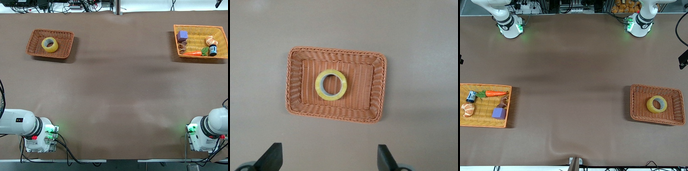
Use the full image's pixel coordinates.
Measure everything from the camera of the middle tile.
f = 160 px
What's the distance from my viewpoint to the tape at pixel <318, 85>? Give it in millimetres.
The tape at pixel <318, 85> sits about 593 millimetres away.
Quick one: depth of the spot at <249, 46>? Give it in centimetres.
It's roughly 64.6 centimetres from the lens.
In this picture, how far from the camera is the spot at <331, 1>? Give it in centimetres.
Looks like 61.6 centimetres.
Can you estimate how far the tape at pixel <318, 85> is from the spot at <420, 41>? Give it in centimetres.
Just about 40.2 centimetres.
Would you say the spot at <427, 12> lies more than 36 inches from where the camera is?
no
